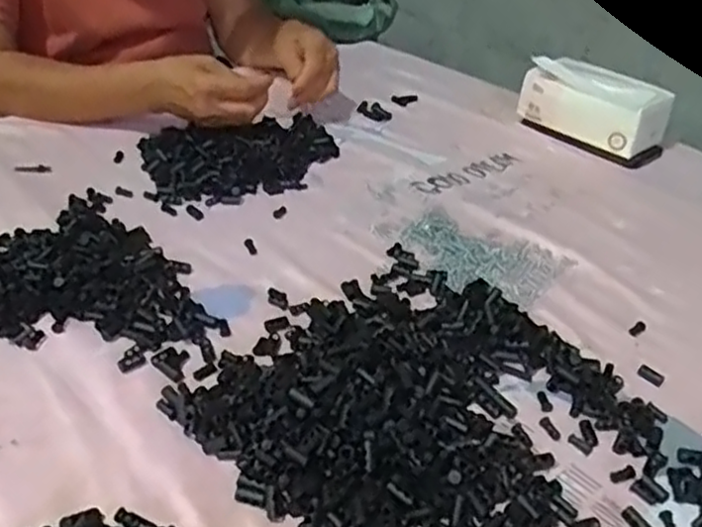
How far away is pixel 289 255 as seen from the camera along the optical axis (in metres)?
0.65

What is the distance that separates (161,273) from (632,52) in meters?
0.97

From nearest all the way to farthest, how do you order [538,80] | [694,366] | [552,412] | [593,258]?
1. [552,412]
2. [694,366]
3. [593,258]
4. [538,80]

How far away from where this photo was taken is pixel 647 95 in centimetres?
85.2

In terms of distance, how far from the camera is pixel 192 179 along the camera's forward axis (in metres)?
0.73

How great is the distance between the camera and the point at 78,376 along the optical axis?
0.49 m

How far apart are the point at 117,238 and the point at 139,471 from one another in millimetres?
254

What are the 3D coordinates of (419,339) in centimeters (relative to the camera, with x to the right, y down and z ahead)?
(5.1, 5.7, 53.8)

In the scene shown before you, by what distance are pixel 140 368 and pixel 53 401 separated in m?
0.06

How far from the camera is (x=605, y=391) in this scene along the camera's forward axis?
1.710ft

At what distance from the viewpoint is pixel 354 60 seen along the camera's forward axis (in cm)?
110.0

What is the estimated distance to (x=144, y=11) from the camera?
1.04 m

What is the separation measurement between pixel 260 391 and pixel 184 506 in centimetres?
8.4

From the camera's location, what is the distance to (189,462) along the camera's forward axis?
0.45 m

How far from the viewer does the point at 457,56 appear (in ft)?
4.70

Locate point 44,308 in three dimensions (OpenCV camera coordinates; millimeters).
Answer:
(-232, 34, 541)

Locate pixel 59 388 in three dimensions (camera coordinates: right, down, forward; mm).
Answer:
(-196, 84, 481)

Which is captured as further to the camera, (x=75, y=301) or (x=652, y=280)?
(x=652, y=280)

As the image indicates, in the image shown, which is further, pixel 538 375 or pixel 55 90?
pixel 55 90

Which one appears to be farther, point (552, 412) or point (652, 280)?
point (652, 280)

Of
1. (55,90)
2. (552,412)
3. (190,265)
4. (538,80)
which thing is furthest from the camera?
(538,80)

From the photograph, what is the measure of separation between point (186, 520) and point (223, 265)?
0.838 ft

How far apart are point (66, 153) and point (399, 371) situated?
48.8cm
